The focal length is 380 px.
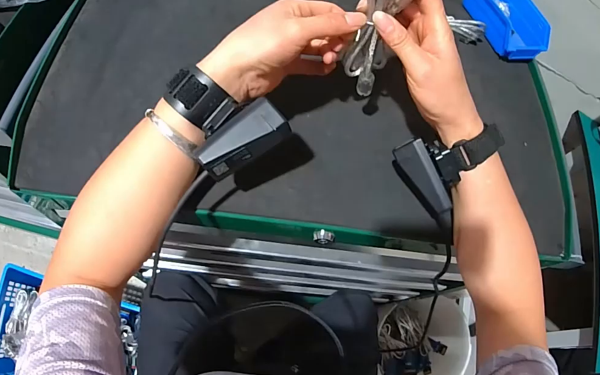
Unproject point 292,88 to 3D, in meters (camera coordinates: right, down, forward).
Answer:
(-0.011, -0.172, 0.636)

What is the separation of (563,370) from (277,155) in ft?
3.80

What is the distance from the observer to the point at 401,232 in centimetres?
37.1

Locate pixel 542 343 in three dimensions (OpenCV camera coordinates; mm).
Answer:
(251, 145, 297)

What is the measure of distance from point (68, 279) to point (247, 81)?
0.700 ft

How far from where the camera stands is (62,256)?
254mm

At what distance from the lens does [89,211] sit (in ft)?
0.86

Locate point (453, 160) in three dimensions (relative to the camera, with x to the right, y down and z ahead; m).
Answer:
(0.136, -0.026, 0.313)

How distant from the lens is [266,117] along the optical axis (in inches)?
10.68

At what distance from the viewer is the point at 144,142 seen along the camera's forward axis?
0.27 metres

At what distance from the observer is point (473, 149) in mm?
303

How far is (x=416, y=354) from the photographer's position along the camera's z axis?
38.36 inches

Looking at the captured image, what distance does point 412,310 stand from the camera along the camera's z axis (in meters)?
1.04

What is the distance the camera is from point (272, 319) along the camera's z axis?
101.3cm
